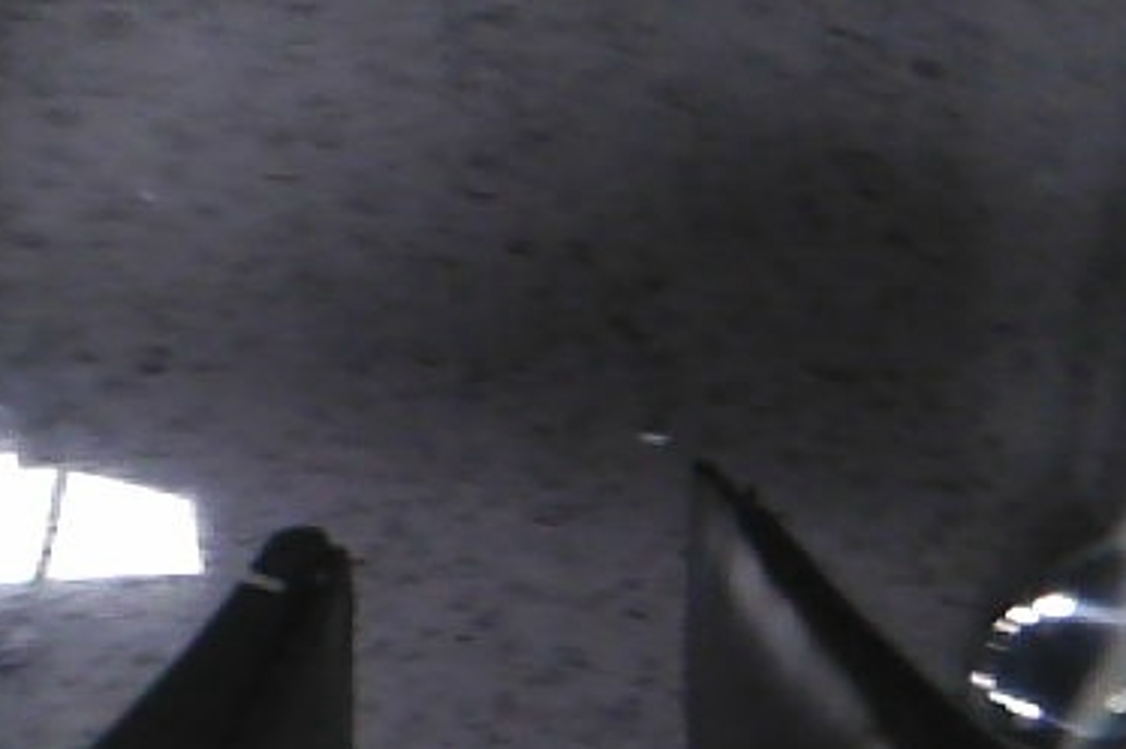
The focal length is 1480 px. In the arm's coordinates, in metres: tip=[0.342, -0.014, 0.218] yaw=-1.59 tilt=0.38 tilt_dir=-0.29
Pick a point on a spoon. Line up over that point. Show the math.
Spoon: at (1094, 666)
Where the gripper would land: (457, 450)
Gap right in the picture ≈ 0.099 m
Gap up in the picture ≈ -0.037 m
Picture right, in the arm's axes = (cos(yaw), sin(yaw)) = (cos(-1.59), sin(-1.59)) = (-0.019, -1.000)
Picture up, in the arm's axes = (-sin(yaw), cos(yaw)) = (1.000, -0.019)
Move = gap right * picture right + gap up * picture up = 0.099 * (-0.019, -1.000) + (-0.037) * (1.000, -0.019) = (-0.039, -0.098) m
Goal = tip + move = (0.342, -0.014) + (-0.039, -0.098) = (0.303, -0.112) m
Distance to move = sqrt((-0.039)^2 + (-0.098)^2) = 0.105 m
Lined up before the move (within 0.02 m)? 0.105 >= 0.02, so no
